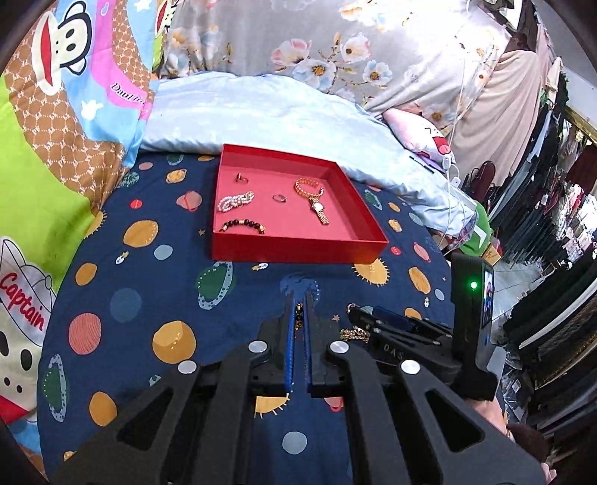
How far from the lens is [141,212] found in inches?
11.09

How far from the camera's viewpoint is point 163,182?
1.113 ft

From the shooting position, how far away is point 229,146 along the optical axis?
0.39 metres

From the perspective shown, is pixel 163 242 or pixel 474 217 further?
pixel 474 217

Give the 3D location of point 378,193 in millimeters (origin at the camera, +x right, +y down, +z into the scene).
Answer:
(207, -127, 557)

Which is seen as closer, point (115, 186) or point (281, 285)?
point (281, 285)

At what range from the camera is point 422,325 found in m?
0.22

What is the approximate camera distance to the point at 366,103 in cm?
111.2

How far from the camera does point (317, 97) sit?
3.259 feet

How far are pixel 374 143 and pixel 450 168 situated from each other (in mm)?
347

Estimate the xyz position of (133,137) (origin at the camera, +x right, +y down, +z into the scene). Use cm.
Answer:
(-31.0, -19.7, 31.4)

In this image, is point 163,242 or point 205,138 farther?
point 205,138

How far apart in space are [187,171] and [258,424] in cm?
40.8

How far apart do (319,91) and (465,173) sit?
104.2cm

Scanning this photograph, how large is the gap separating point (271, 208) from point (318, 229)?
8.6 centimetres

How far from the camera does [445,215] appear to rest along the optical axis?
67.1 cm

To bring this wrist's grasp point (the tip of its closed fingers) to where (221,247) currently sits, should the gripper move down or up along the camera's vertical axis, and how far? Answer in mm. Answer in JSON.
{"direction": "up", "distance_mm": 29}

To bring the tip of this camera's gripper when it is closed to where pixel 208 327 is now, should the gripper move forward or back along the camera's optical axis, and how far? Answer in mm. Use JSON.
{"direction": "forward", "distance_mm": 79}

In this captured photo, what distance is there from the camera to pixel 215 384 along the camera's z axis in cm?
6.2

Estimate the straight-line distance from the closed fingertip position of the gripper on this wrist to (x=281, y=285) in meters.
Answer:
0.14

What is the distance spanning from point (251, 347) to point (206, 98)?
771 mm

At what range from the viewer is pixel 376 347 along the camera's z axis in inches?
6.81

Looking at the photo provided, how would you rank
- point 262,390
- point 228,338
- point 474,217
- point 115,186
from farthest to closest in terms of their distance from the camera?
point 474,217
point 115,186
point 228,338
point 262,390

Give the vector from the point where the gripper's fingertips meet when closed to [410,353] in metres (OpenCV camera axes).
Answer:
(0.086, 0.050, 0.015)

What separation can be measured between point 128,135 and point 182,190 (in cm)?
16.9

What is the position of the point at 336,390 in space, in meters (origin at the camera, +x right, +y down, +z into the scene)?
(0.013, 0.049, 0.064)

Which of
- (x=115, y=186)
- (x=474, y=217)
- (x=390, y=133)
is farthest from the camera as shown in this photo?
(x=390, y=133)
